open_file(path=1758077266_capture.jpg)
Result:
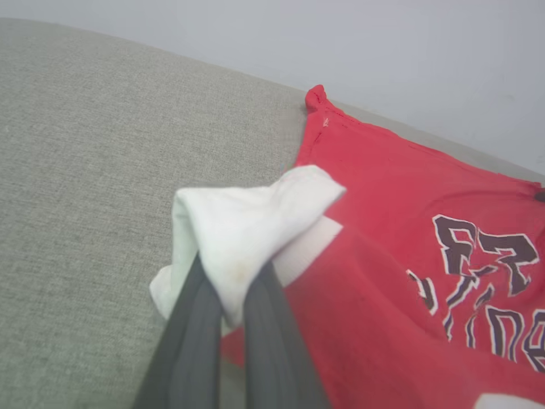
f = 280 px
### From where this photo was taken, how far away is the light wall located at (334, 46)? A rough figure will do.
525 millimeters or so.

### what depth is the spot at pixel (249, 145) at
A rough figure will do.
252 millimeters from the camera.

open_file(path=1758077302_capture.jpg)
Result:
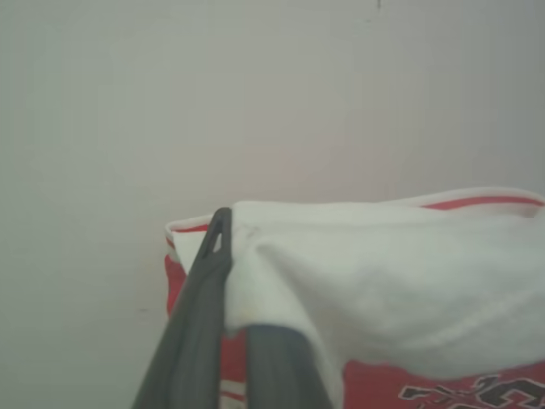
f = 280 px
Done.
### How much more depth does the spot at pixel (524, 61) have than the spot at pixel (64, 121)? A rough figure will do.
Just about 70 millimeters.

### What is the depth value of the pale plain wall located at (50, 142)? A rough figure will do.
The camera is 267 millimeters from the pale plain wall located at (50, 142).

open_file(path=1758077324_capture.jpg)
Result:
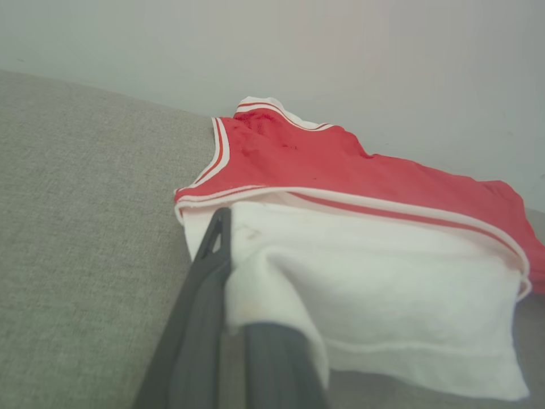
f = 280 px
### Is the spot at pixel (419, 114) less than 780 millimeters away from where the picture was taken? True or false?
True

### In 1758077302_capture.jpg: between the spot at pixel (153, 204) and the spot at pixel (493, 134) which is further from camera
The spot at pixel (493, 134) is the more distant one.

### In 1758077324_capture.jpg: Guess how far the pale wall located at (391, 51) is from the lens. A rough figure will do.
Looks like 458 millimeters.

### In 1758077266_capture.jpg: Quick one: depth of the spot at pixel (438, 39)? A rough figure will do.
I'd say 528 millimeters.

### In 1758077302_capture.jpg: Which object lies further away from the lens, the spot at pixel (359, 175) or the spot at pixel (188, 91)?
The more distant is the spot at pixel (359, 175).

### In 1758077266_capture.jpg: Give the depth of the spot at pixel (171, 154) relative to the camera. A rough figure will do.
The depth is 211 millimeters.

